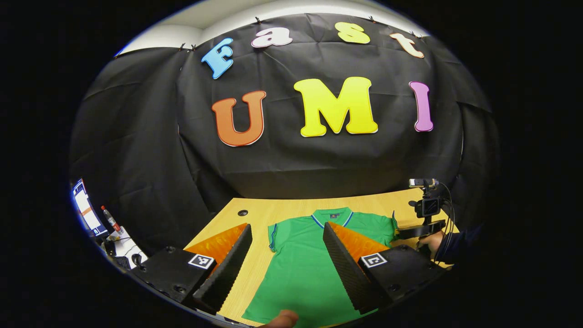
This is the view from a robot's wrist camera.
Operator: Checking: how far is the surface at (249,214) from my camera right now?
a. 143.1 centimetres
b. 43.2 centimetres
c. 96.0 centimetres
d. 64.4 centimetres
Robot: d. 64.4 centimetres
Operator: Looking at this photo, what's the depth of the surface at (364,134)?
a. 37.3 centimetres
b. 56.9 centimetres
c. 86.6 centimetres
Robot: b. 56.9 centimetres
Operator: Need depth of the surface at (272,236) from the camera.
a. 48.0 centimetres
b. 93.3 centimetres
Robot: a. 48.0 centimetres
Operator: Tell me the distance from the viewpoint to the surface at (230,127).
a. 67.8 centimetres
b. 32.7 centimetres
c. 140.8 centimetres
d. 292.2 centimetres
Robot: a. 67.8 centimetres
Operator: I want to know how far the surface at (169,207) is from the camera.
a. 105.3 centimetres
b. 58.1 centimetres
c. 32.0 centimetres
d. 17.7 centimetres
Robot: b. 58.1 centimetres
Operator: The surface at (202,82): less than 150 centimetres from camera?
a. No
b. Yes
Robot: b. Yes
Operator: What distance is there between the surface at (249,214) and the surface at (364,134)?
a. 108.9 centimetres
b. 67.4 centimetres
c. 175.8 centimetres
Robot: b. 67.4 centimetres
